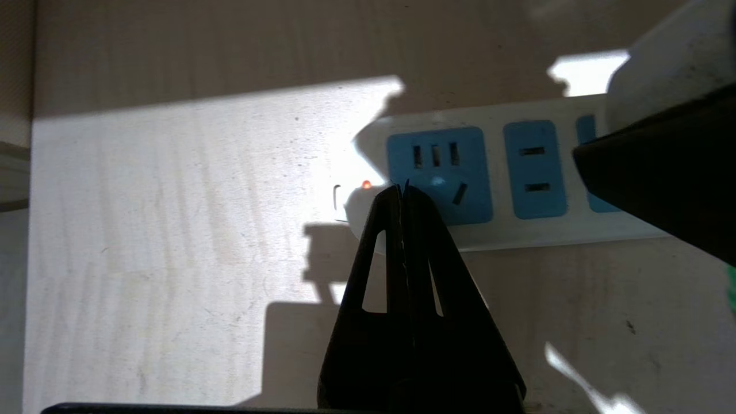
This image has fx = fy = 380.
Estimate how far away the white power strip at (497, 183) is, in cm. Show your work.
True size: about 5.2 cm
Edges: (491, 106), (503, 248)
Apparent size = sqrt((503 - 491)^2 + (248 - 106)^2) = 143 px
Depth = focal length * true size / apparent size = 380 * 5.2 / 143 = 13.8 cm
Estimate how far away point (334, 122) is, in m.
0.170
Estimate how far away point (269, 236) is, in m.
0.168
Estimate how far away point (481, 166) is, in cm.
13.4
